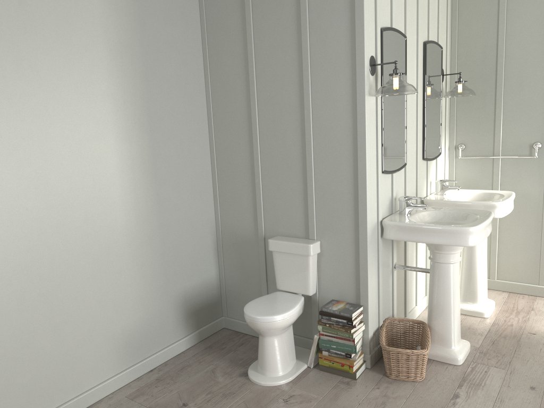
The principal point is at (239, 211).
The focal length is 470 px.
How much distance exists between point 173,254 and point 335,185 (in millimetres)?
1159

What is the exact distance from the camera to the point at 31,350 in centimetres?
240

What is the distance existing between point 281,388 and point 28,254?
159 cm

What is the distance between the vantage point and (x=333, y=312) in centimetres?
277

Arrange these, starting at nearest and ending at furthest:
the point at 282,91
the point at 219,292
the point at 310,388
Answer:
1. the point at 310,388
2. the point at 282,91
3. the point at 219,292

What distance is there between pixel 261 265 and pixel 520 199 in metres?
2.22

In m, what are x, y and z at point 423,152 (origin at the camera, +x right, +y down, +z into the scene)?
(1.36, -0.44, 3.46)

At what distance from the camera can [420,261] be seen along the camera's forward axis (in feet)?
11.8

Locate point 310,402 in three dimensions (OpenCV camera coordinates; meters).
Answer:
(0.39, 1.05, 2.59)

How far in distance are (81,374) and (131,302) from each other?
1.62 ft

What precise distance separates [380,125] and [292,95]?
21.9 inches

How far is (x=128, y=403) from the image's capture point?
2692 mm

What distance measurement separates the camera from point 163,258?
3086 millimetres

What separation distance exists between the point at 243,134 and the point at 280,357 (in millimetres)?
1456

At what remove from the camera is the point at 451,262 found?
2.83m

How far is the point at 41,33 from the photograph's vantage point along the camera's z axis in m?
2.34

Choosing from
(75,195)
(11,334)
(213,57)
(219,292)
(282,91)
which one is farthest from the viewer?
(219,292)

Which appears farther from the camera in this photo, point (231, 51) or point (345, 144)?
point (231, 51)

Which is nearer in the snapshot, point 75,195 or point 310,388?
point 75,195

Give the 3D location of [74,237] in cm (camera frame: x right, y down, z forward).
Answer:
(-90, 14, 255)

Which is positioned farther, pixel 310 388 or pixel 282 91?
pixel 282 91

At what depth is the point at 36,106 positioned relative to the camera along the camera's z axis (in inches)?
92.2

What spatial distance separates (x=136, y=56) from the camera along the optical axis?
2.81 meters
